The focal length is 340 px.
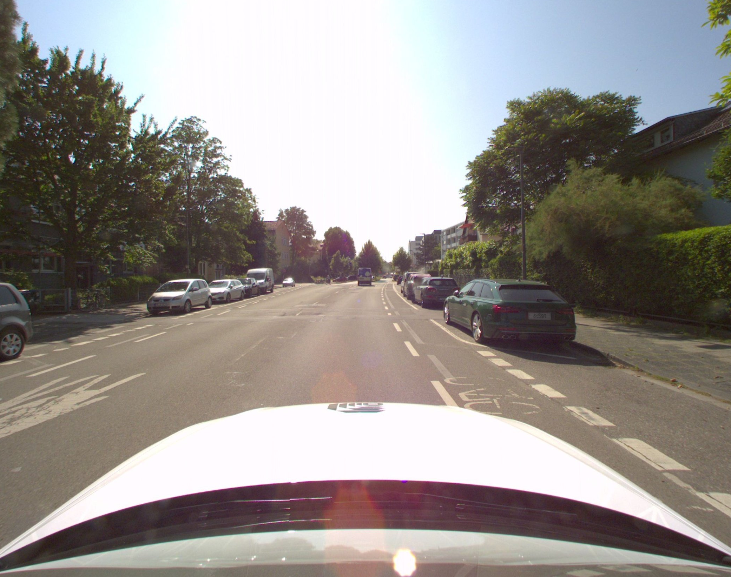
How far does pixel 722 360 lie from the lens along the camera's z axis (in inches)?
230

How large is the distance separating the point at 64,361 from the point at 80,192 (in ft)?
42.2

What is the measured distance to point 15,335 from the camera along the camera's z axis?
6.79m

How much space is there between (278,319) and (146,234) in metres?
10.5

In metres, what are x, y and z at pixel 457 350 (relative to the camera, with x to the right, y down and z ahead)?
(1.76, 1.19, 6.77)

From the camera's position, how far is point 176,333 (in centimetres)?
902

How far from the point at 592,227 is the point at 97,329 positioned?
1557 cm

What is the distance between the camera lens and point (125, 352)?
6825 millimetres

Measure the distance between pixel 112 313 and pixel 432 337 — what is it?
1427 centimetres

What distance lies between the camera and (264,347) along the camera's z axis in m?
7.08

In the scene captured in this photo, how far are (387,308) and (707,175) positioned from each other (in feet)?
35.0

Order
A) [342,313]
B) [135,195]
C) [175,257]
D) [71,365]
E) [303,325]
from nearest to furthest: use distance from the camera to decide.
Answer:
[71,365] → [303,325] → [342,313] → [135,195] → [175,257]

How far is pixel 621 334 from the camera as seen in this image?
26.2ft

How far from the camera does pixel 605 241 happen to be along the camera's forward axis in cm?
1129

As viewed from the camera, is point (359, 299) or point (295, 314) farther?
point (359, 299)

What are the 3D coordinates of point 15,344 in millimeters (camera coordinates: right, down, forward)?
(-7297, 1163, 6812)

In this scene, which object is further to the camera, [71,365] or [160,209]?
[160,209]

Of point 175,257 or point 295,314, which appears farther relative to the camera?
point 175,257

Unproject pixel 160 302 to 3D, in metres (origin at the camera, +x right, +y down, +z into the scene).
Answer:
(-8.92, 0.62, 14.40)

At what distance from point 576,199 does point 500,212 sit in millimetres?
9715

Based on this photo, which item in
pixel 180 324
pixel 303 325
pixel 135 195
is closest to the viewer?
pixel 303 325

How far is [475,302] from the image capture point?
320 inches

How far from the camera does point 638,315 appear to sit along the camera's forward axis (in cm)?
982
